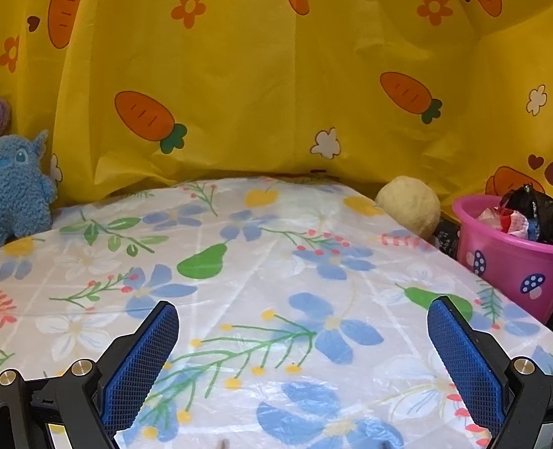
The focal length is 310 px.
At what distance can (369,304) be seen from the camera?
0.312m

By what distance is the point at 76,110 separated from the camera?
1.350 ft

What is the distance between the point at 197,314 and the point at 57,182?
41.4 cm

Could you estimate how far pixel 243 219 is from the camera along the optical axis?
19.72 inches

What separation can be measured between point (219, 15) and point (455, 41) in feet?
1.698

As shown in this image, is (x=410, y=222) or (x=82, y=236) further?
(x=410, y=222)

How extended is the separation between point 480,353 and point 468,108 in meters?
0.735

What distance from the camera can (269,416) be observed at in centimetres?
19.3

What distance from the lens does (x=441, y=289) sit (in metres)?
0.327

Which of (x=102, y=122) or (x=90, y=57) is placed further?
(x=102, y=122)

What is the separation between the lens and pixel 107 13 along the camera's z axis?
1.250ft

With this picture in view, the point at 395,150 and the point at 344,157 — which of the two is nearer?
the point at 344,157

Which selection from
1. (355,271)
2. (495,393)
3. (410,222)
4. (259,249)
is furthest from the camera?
(410,222)

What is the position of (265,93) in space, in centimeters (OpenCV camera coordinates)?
(-2.2, -22.3, 49.6)

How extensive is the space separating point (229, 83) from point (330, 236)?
0.313 metres

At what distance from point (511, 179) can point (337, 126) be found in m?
0.400

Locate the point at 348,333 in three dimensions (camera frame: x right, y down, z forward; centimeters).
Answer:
(6.6, 10.4, 27.4)

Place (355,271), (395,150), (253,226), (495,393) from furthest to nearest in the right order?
1. (395,150)
2. (253,226)
3. (355,271)
4. (495,393)

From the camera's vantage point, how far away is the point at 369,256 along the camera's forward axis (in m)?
0.399

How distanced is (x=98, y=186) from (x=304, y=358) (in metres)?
0.456

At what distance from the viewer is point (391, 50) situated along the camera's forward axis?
0.558 metres

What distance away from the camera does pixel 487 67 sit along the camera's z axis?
52.2cm

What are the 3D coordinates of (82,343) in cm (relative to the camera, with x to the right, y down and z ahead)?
(-18.9, 11.4, 23.9)
